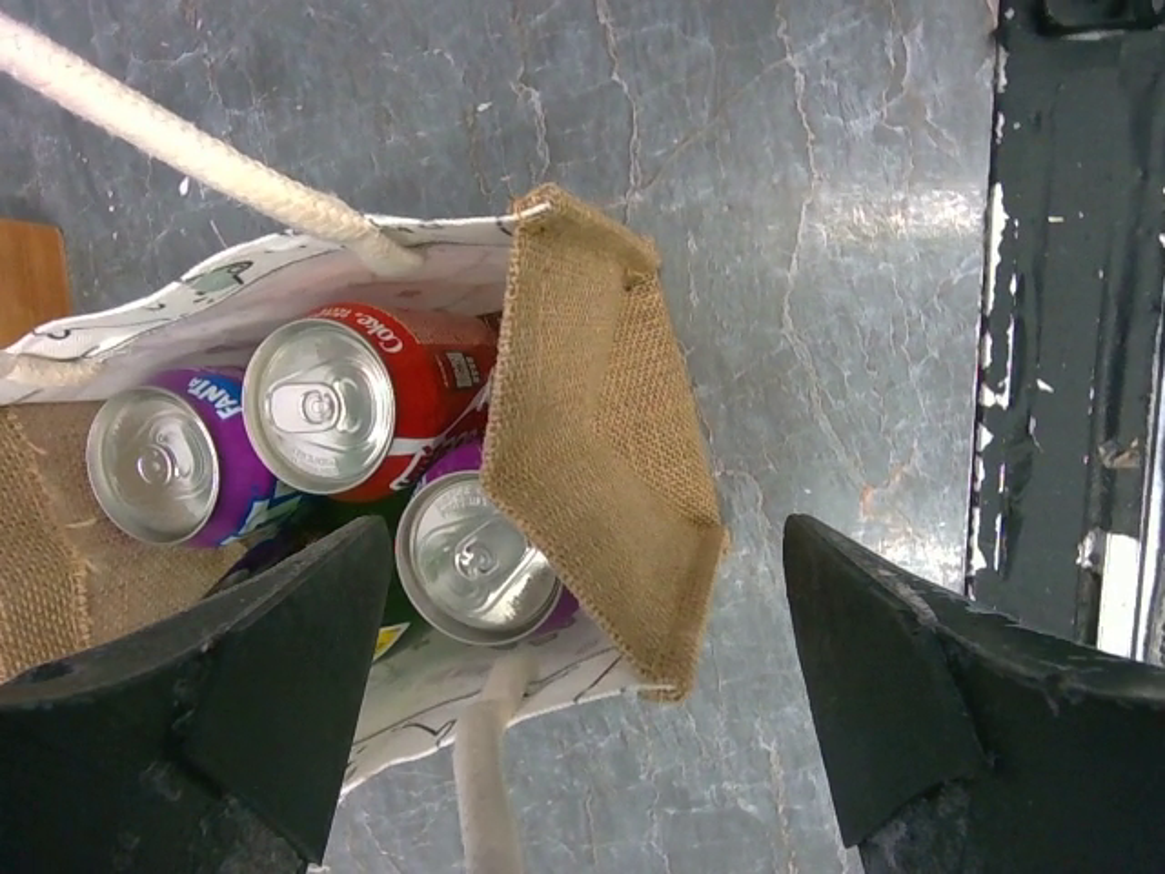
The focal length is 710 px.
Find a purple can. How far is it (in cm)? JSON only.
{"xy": [175, 468], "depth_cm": 23.4}
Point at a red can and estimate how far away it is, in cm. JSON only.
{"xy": [357, 390], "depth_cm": 21.4}
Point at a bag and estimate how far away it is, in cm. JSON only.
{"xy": [596, 463], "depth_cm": 21.5}
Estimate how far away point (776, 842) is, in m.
0.322
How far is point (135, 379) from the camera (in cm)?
23.9
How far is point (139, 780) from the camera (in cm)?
6.7
